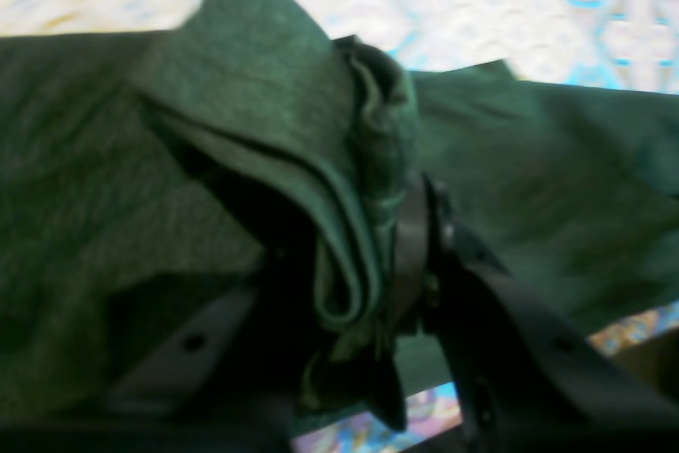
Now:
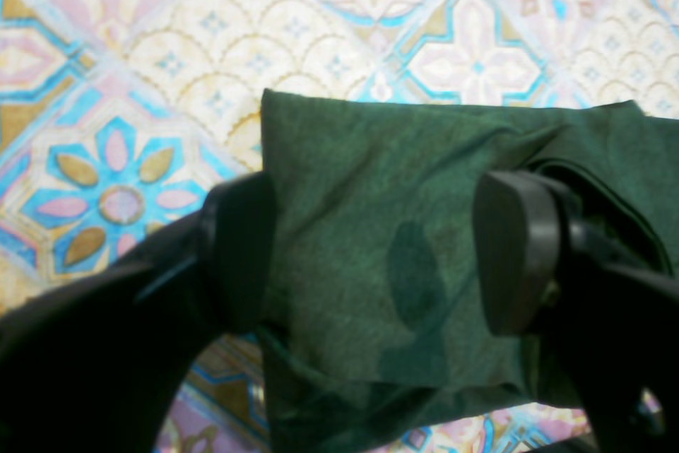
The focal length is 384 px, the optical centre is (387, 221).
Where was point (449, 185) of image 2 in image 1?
hidden
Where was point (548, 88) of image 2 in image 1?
[420, 46]
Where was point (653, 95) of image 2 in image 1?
[534, 57]
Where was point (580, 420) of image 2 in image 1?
[453, 412]
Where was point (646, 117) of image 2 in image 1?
[523, 81]
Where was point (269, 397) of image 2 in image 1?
hidden
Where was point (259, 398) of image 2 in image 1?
hidden
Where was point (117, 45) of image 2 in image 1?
out of view
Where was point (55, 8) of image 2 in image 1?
out of view
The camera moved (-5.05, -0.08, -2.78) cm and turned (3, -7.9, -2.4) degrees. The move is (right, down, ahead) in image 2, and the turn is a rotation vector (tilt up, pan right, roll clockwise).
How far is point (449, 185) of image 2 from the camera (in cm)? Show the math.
In image 1: hidden, so can't triangulate
Estimated depth ≈ 18.1 cm
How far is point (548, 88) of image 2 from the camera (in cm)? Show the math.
In image 1: (420, 46)
Lens distortion: small
With the camera's turn undone = (420, 46) rotated by (-3, 7.9, 2.4) degrees = (480, 69)
Disparity in x = 480 − 548 = -68 px
Pixels from centre = 480 − 387 = 93 px
Depth = (focal length × move right − pixels from centre × move ahead) / disparity = (384 × (-5.05) − 93 × (-2.78)) / (-68) = (-1939.2 − (-258.54)) / (-68) = -1680.66 / (-68) = 24.7 cm
